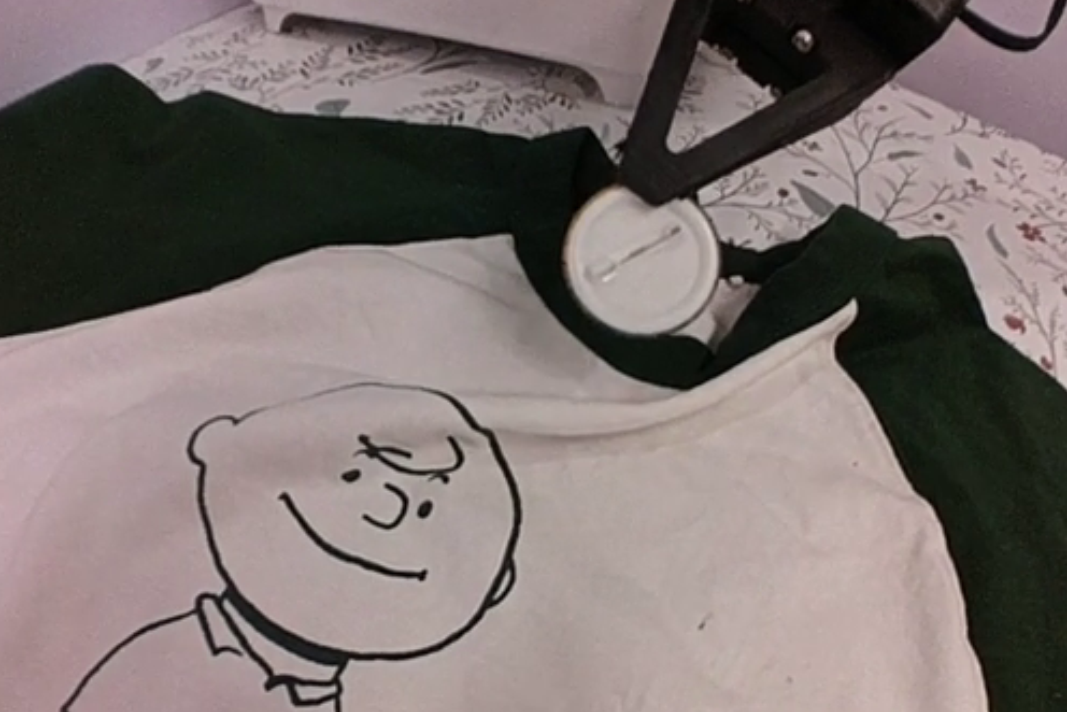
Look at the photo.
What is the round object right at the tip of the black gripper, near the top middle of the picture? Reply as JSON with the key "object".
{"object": "white pin-back button badge"}
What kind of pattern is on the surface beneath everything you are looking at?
Leafy, floral print
Before I do anything, I need to know how wide the brooch at (642, 257) is. Use centimetres.
4.3 cm
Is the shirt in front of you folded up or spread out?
Spread out, slightly wrinkled
